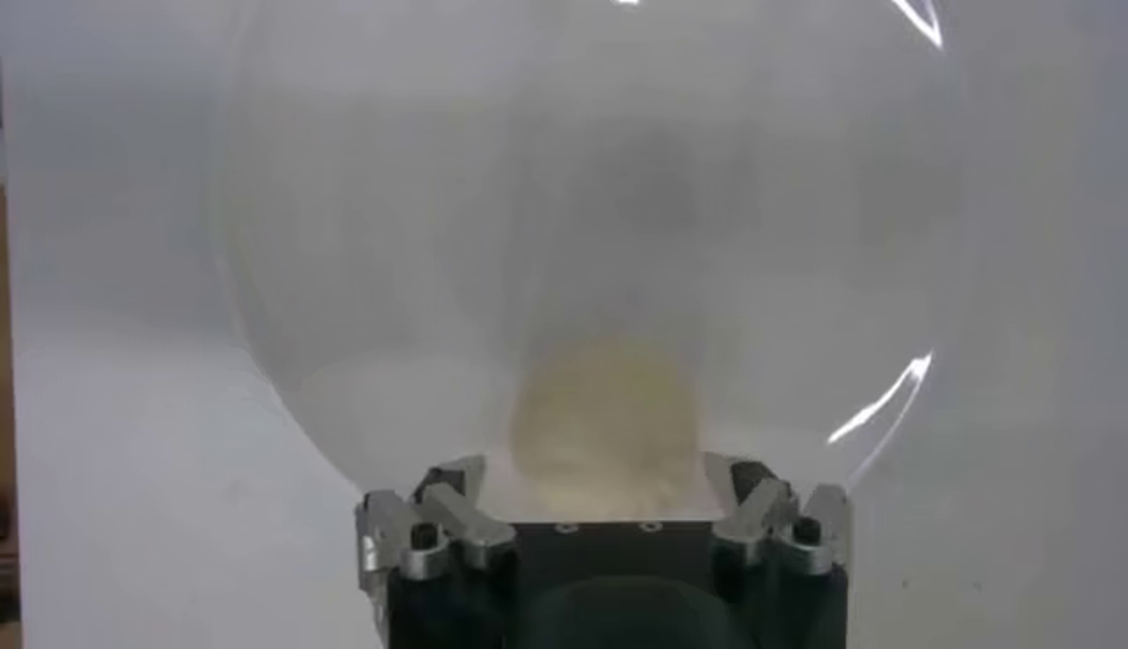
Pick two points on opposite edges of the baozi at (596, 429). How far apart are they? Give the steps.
Physical size ~ 8.4 cm
Edges: (511, 432), (696, 426)
Size in pixels = sqrt((696 - 511)**2 + (432 - 426)**2) = 185 px
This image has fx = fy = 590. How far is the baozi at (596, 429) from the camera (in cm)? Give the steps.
Distance = focal length * physical size / size in pixels = 590 * 8.4 / 185 = 26.8 cm
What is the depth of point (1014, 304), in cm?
28.6
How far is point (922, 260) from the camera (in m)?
0.28
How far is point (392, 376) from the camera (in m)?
0.24
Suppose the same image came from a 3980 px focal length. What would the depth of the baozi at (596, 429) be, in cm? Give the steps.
Distance = focal length * physical size / size in pixels = 3980 * 8.4 / 185 = 180.7 cm
